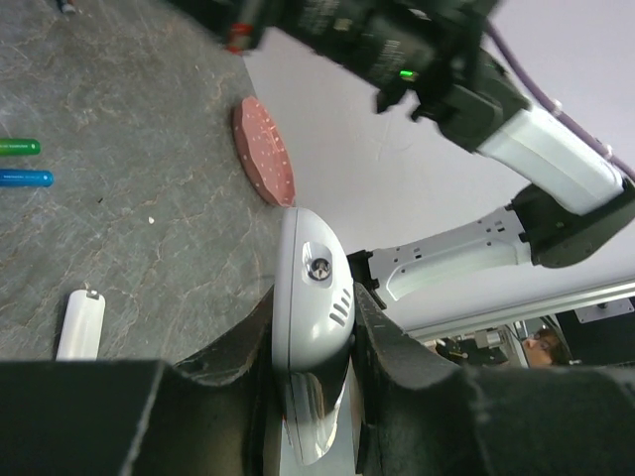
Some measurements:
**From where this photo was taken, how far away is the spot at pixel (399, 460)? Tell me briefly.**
66 millimeters, roughly.

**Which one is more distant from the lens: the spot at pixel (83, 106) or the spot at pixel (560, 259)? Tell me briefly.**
The spot at pixel (560, 259) is more distant.

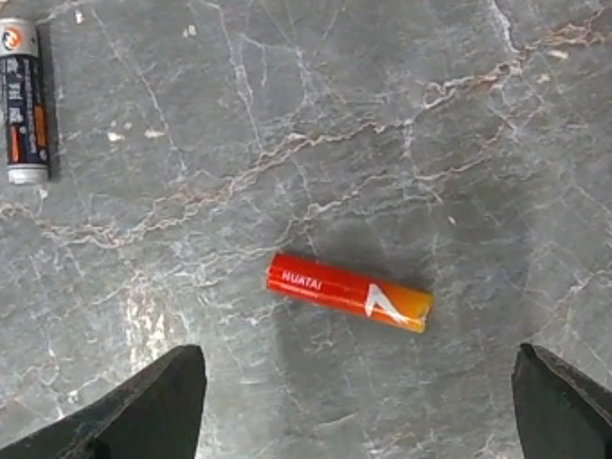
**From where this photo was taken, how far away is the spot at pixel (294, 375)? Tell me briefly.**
190 millimeters, roughly.

